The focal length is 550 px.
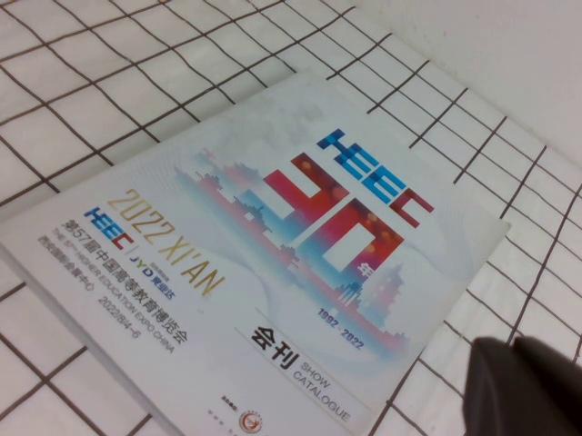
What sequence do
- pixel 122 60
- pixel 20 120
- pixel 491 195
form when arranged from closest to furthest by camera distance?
pixel 20 120, pixel 122 60, pixel 491 195

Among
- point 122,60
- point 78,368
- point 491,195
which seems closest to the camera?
point 78,368

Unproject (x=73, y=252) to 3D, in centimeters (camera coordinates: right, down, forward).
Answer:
(-11.8, 1.3, 30.4)

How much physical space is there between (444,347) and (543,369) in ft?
0.903

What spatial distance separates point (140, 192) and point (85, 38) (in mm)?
143

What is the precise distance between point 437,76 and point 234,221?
30.7cm

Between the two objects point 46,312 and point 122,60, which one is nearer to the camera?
point 46,312

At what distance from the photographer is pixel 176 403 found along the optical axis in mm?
279

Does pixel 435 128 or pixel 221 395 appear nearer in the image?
pixel 221 395

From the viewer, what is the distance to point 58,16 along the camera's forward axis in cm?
40.8

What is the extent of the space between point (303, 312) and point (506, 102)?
0.343 m

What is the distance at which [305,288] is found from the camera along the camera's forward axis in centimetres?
34.6

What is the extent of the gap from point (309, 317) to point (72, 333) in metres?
0.133

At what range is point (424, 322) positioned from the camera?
366 millimetres

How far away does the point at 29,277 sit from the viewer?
0.950 ft

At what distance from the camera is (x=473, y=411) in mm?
114

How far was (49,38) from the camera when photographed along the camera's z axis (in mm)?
392

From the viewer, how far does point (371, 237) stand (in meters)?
0.391

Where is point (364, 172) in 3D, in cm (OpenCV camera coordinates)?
(5.8, -4.5, 42.7)

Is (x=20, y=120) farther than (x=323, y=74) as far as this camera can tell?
No

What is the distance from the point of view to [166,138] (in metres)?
0.380

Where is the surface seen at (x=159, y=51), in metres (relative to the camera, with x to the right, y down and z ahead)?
(-0.099, -0.137, 0.426)

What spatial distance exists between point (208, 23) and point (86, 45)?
11.1cm
